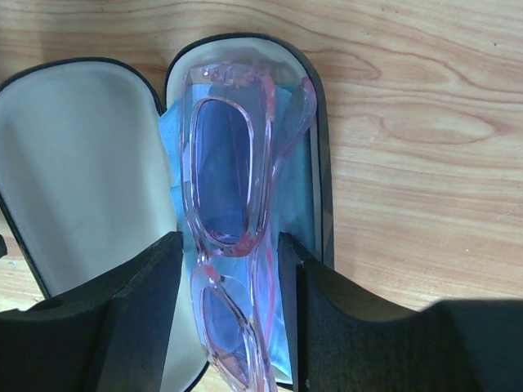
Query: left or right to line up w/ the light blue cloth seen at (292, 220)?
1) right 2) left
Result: 1) right
